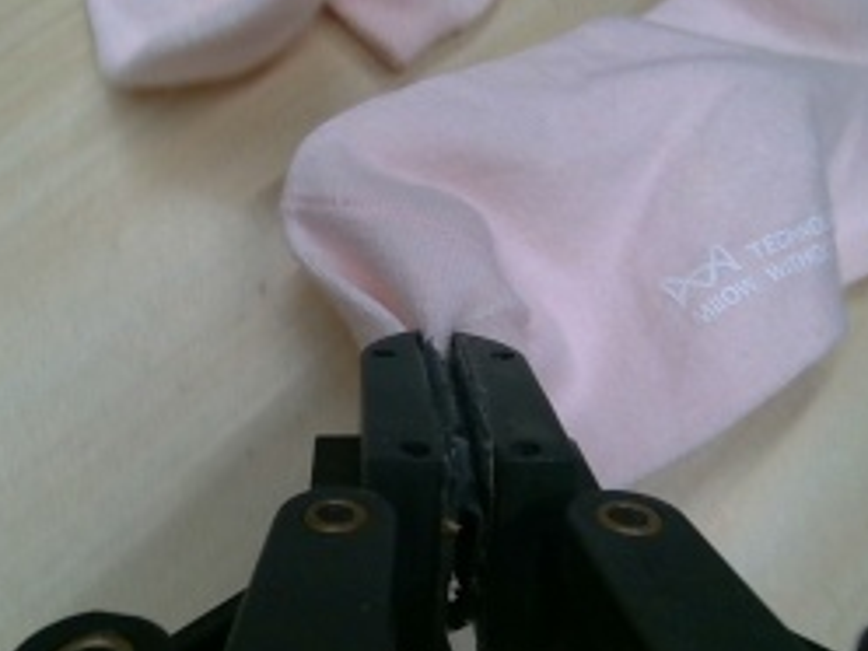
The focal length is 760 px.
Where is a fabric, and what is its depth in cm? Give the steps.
Position in the image: (204, 5)
Opposite edges: (89, 14), (481, 14)
Span in pixels = 481 - 89 = 392 px
Actual span: about 7.7 cm
Depth = focal length * actual span / span in pixels = 760 * 7.7 / 392 = 14.9 cm
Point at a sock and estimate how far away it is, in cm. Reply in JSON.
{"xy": [614, 201], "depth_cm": 12.6}
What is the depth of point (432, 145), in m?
0.126
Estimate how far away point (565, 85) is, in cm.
13.9
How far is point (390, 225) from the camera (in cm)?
11.6
